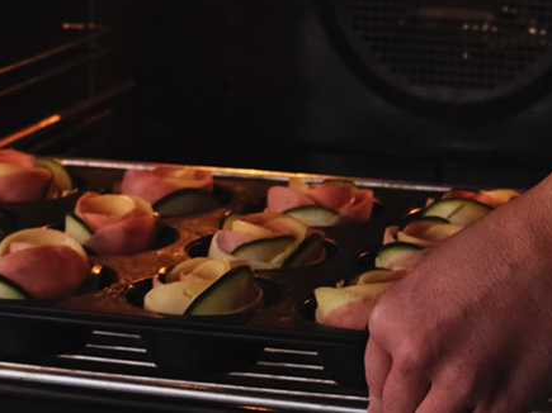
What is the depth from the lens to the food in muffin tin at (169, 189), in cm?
156.0
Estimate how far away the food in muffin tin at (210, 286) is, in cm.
122.6
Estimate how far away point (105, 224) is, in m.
1.429
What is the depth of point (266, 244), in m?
1.382
